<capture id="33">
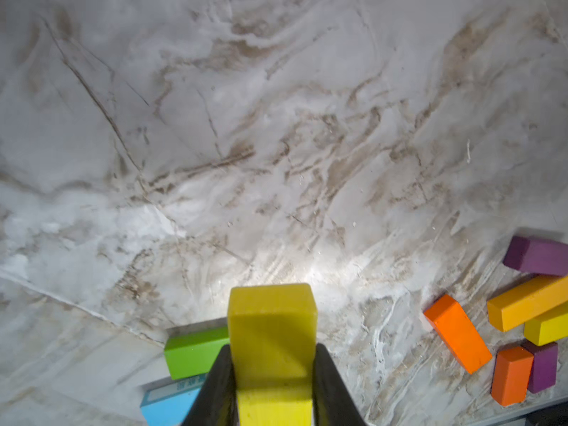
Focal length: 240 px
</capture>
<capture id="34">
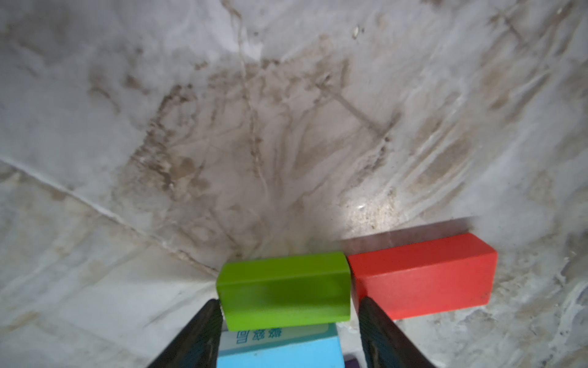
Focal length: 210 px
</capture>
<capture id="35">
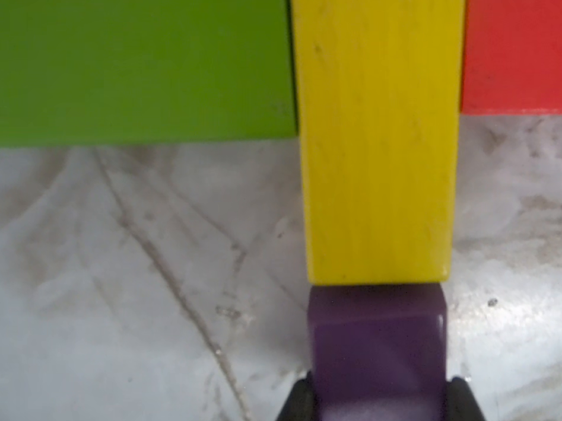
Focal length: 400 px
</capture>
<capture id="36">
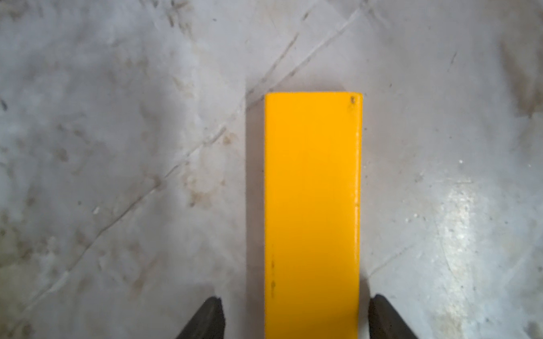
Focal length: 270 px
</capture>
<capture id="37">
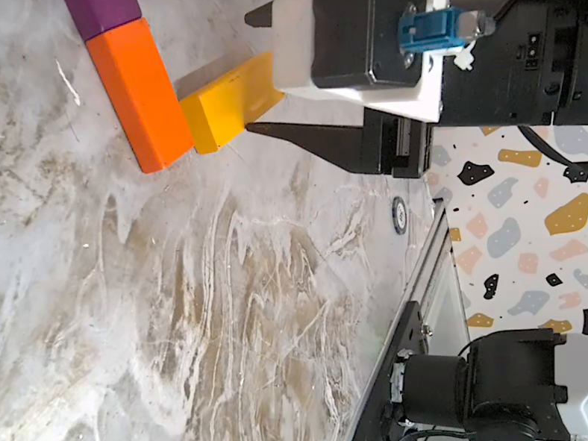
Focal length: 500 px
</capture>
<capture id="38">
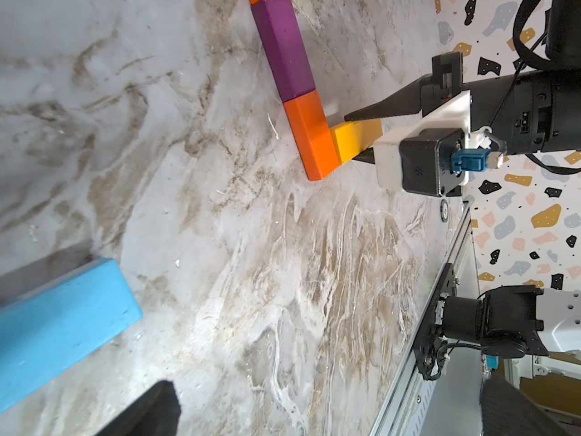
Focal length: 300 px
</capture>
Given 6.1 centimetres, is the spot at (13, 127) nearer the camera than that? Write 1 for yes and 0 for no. 0
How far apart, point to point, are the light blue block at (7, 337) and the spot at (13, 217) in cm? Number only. 4.1
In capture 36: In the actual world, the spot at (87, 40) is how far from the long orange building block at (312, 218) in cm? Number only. 9.8
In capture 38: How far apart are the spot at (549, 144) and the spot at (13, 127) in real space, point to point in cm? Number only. 30.0
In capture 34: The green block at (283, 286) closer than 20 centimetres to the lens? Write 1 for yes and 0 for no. 1
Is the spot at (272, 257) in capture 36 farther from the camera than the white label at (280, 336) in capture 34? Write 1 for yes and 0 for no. 0
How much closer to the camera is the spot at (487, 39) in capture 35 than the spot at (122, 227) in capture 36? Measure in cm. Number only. 4.8
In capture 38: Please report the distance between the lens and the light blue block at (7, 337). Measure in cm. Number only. 11.6
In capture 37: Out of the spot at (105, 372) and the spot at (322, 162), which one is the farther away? spot at (322, 162)
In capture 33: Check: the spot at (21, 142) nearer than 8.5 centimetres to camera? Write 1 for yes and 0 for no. 0
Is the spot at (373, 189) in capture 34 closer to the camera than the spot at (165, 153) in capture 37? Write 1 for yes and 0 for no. 1
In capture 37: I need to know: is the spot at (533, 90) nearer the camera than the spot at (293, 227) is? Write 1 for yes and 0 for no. 1
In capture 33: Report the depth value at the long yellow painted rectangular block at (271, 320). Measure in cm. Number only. 7.6
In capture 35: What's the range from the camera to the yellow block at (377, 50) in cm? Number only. 6.3
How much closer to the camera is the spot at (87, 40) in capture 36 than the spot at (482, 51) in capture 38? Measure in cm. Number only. 43.9
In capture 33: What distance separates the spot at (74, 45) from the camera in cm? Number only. 14.2
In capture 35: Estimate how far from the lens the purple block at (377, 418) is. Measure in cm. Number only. 9.1
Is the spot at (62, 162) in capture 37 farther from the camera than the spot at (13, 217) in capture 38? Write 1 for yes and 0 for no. 1
